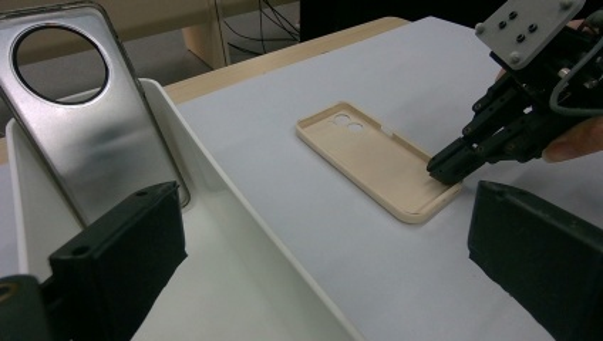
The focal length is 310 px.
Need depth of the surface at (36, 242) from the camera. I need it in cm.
14.8
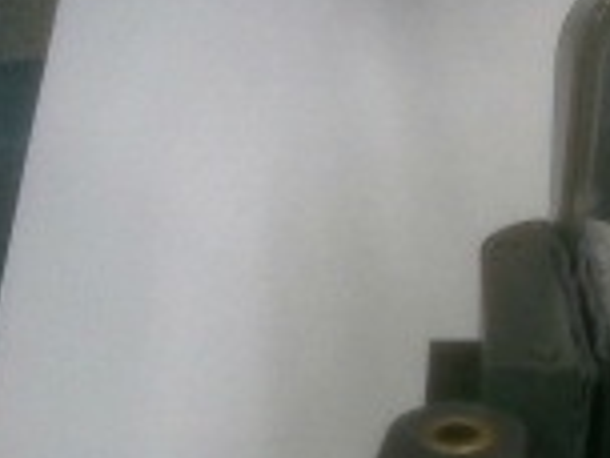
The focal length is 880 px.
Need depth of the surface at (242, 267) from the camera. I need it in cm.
22.7
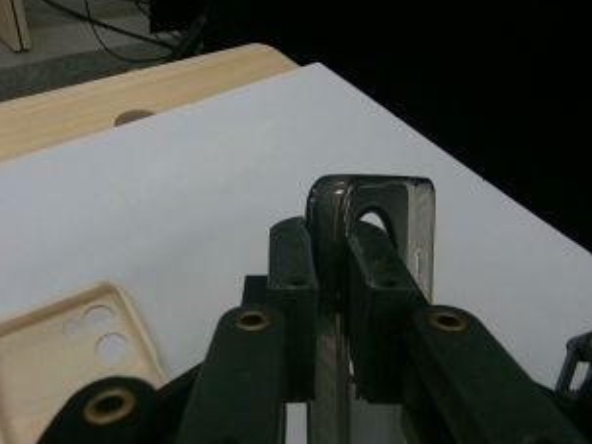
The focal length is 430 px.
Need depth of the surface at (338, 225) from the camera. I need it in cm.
10.6
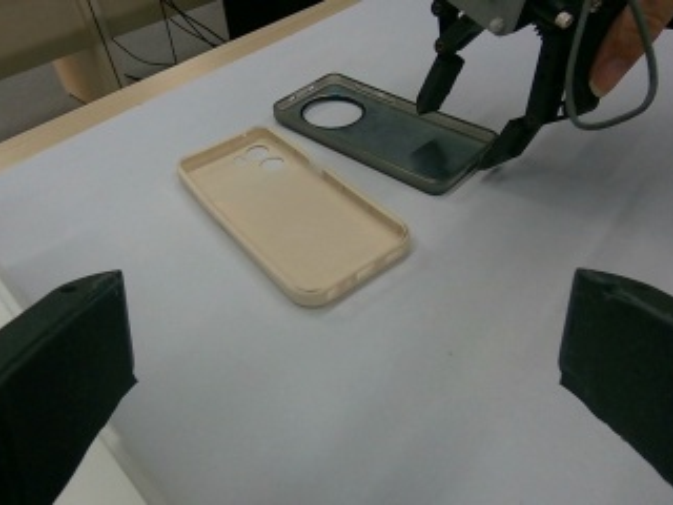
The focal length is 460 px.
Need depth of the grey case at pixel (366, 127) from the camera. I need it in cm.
36.2
